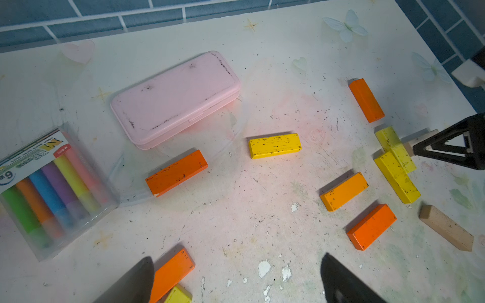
Operator: How far is the orange block at pixel x=192, y=164 laterally from where the fingertips are?
A: left: 0.069 metres B: right: 0.069 metres
Robot: A: left: 0.069 metres
Operator: Please say if the pink case at pixel x=160, y=106 is on the left or right of the tool.
A: right B: left
Robot: B: left
Operator: By how much, and which way, is the yellow block at pixel x=394, y=174 off to the side of the gripper?
A: right: 0.286 metres B: left: 0.286 metres
Robot: A: right: 0.286 metres
Operator: Hand frame: the orange bar at pixel x=371, y=108's up/down offset from the tool axis?
A: down: 0.022 metres B: up: 0.022 metres
Robot: B: up: 0.022 metres
Operator: How far should the hand move laterally to line up with the orange bar at pixel x=371, y=108?
A: right: 0.269 metres B: left: 0.269 metres
Robot: A: right: 0.269 metres
Operator: quick one: wrist camera frame, up or down for the fingers to point at the pink case at pixel x=160, y=106
A: down B: up
Robot: B: up
